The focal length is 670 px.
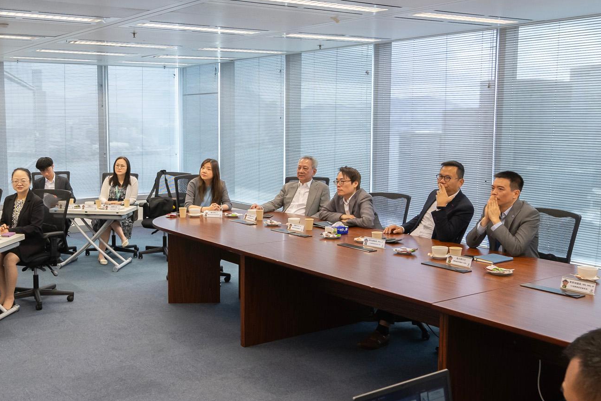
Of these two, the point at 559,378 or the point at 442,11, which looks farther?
the point at 442,11

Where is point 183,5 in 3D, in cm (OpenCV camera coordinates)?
(-103, -167, 573)

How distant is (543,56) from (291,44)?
300 cm

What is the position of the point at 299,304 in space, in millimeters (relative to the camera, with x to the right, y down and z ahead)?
(-35, 871, 5583)

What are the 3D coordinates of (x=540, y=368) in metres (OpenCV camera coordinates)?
(1.41, 1.01, 4.19)

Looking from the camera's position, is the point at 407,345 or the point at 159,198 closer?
the point at 407,345

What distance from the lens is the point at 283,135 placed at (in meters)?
10.3

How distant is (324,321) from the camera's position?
576cm

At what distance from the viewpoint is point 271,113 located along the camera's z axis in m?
10.5

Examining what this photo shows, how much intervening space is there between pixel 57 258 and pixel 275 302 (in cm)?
239

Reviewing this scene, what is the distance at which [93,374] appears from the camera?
4.52 metres

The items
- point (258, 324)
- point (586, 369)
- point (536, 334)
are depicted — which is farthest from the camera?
point (258, 324)

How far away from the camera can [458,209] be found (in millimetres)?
5887

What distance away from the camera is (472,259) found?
16.2 ft

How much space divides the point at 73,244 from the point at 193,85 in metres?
3.69

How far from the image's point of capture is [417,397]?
1.90 metres

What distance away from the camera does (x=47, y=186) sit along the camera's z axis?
850 cm

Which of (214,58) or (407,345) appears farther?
(214,58)

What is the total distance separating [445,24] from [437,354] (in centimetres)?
382

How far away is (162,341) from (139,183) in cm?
712

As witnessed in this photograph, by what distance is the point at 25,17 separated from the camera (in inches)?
235

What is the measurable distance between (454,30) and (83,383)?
5.75 m

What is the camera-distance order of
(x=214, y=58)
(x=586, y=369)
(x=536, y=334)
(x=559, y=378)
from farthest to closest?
1. (x=214, y=58)
2. (x=559, y=378)
3. (x=536, y=334)
4. (x=586, y=369)
